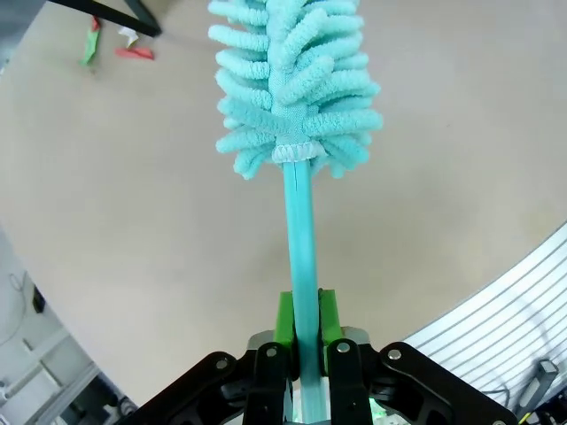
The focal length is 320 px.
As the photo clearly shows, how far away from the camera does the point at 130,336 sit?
37.3 centimetres

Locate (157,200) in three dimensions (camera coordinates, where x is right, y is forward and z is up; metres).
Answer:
(-0.132, 0.311, 0.018)

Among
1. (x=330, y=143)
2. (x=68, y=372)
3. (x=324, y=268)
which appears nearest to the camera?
(x=330, y=143)

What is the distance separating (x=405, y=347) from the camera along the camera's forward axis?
99 millimetres

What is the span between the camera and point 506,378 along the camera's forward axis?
458mm

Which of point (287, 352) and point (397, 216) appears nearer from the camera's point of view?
point (287, 352)

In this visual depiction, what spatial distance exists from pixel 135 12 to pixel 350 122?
29.5 centimetres

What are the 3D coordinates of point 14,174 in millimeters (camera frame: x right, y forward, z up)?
(-391, 340, 62)

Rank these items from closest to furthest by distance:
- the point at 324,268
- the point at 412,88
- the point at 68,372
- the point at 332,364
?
the point at 332,364, the point at 412,88, the point at 324,268, the point at 68,372

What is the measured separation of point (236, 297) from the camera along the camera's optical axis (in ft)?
1.07

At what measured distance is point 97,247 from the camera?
1.120 feet

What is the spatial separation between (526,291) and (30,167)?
76.7cm

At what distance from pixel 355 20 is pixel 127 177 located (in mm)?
284

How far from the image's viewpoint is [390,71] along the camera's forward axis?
24.5 cm

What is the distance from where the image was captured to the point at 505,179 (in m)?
0.25

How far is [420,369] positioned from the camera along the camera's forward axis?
0.291 feet

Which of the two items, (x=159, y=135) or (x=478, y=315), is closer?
(x=159, y=135)

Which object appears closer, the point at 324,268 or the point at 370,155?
the point at 370,155

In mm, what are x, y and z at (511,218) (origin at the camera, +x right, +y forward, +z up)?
(217, 258, 0)

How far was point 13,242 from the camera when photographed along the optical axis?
0.37m

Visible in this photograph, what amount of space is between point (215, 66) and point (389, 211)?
0.670 feet

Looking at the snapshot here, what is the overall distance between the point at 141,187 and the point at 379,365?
0.959 feet
